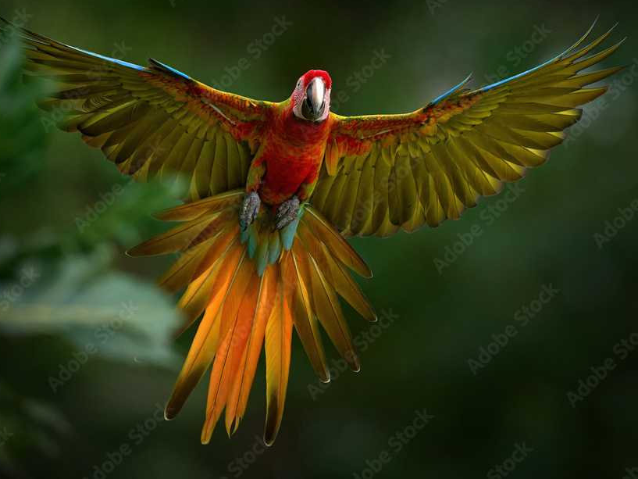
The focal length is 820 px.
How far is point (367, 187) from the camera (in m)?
1.442
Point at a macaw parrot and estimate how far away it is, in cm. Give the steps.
Position in the image: (295, 194)
Endpoints: (131, 250), (604, 91)
Size in pixels = √((604 - 131)² + (250 - 91)²) = 499 px
True size ≈ 82.0 cm
Distance = focal length · true size / size in pixels = 820 · 82.0 / 499 = 134.7 cm
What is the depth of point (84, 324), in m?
0.875
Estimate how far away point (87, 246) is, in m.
0.873
